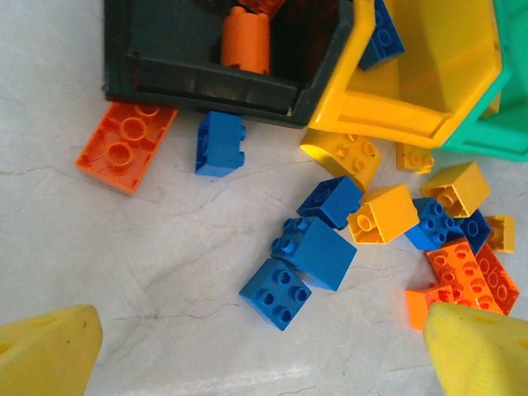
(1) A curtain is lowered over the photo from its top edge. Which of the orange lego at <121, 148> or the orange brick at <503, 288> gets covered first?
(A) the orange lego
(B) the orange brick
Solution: (A) the orange lego
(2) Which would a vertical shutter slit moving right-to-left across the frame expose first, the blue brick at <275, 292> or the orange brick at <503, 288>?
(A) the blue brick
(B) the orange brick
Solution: (B) the orange brick
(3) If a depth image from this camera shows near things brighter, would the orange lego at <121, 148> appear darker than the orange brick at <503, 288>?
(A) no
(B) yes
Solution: (A) no
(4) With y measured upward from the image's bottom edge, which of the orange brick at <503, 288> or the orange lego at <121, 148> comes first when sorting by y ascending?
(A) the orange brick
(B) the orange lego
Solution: (A) the orange brick
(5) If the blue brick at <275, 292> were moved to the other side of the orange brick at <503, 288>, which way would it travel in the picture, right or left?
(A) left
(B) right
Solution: (B) right
